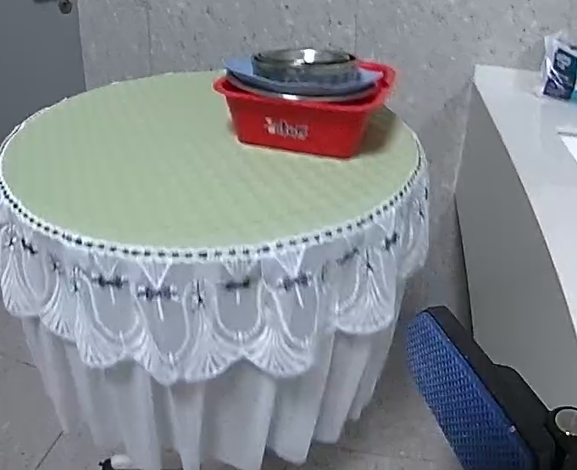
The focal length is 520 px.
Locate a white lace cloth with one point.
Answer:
(200, 307)

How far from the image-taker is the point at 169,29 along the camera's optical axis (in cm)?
134.0

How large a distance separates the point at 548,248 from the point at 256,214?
0.380 metres

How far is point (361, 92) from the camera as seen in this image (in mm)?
591

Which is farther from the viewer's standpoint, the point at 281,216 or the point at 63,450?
the point at 63,450

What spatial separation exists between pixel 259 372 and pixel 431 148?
0.996 metres

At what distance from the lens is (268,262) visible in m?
0.480

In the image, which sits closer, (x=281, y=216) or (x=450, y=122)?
(x=281, y=216)

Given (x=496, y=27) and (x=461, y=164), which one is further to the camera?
(x=461, y=164)

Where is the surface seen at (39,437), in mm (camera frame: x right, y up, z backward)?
(-642, -571, -1239)

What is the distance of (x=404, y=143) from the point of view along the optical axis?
2.192 ft

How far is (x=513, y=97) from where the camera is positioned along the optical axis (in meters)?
1.119

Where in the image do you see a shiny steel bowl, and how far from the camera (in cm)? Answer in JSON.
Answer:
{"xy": [306, 65], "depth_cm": 60.2}

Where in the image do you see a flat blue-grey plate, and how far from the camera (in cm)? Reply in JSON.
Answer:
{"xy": [242, 71], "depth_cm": 61.0}

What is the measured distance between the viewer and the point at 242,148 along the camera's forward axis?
64.5 cm

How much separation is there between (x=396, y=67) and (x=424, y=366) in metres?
1.273

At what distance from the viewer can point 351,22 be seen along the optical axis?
1.244m

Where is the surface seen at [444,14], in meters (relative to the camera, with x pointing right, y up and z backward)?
(0.406, 0.524, -1.186)

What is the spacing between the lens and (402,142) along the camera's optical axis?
674 mm

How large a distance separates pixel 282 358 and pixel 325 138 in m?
0.255
